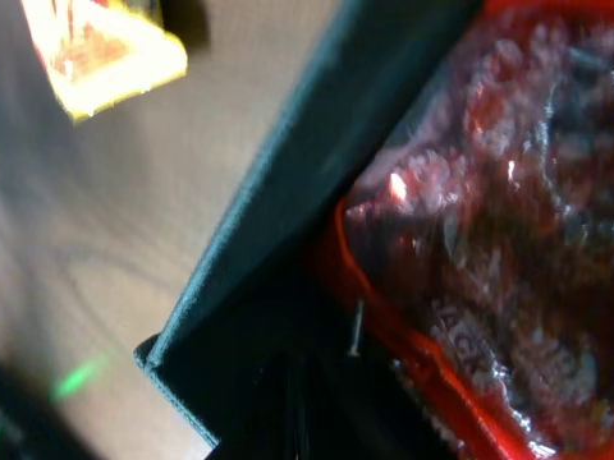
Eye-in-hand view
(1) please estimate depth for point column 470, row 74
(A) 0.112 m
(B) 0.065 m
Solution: A
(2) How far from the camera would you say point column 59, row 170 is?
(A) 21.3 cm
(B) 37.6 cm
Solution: A
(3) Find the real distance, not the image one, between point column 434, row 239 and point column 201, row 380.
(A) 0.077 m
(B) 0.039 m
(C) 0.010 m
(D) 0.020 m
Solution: A
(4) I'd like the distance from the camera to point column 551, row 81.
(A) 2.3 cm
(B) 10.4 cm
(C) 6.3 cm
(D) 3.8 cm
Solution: B
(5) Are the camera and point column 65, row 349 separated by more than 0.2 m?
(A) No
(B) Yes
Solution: B
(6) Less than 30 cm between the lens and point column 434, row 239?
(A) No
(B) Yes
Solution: B
